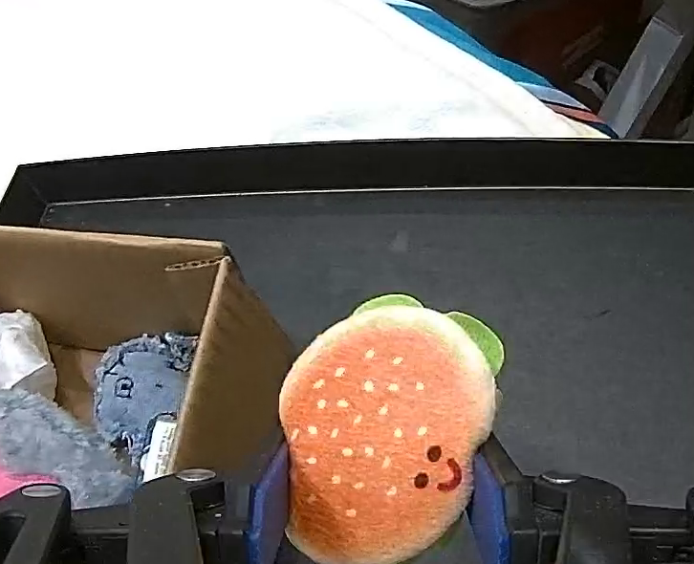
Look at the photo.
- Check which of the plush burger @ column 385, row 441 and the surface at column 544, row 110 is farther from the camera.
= surface at column 544, row 110
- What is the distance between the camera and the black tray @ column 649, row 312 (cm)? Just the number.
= 30.5
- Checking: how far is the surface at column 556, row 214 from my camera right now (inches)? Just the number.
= 13.4
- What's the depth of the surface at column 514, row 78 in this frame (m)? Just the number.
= 0.395
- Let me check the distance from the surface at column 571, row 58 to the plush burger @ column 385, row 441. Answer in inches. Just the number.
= 27.0
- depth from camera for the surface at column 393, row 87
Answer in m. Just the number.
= 0.403
